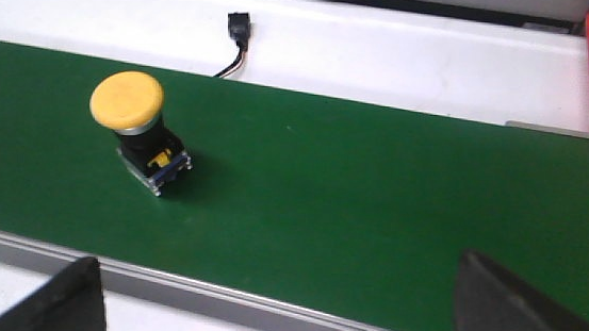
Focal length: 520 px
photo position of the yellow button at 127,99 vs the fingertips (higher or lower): higher
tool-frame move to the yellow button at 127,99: left 0.08 metres; up 0.00 metres; forward 0.15 metres
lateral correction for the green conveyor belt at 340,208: right
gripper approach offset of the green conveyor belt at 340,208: 0.18 metres
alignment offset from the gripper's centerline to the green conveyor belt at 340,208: right 0.03 metres; down 0.07 metres
